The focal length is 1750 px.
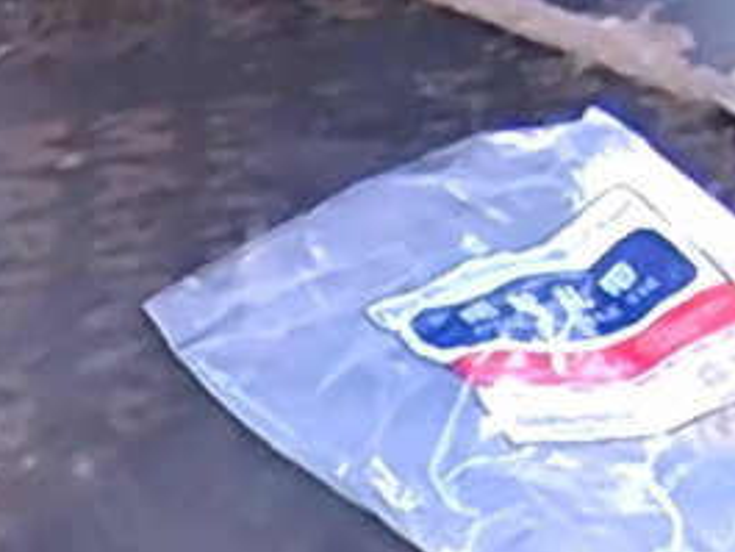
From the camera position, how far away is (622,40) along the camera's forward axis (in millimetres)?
778

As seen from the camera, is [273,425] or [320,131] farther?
[320,131]

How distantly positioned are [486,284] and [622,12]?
0.734 ft

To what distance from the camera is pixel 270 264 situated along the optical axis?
67.3cm

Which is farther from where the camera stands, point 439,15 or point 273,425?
point 439,15

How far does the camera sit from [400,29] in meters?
0.799

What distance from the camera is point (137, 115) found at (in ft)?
2.497

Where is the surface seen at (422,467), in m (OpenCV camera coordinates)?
(0.017, 0.057, 0.526)

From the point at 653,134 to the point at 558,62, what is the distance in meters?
0.077

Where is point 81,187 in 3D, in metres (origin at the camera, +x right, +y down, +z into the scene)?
(-0.119, -0.037, 0.732)

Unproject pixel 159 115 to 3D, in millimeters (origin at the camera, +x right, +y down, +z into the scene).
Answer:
(-90, -70, 760)

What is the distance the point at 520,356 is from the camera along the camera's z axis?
23.22 inches

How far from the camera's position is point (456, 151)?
27.98 inches

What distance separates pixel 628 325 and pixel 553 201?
82mm

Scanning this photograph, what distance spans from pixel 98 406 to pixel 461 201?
0.525ft

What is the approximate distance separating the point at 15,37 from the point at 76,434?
270 mm

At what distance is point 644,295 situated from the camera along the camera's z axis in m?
0.623

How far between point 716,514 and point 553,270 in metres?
0.142

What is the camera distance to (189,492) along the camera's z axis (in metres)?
0.597

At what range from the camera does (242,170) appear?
730 millimetres
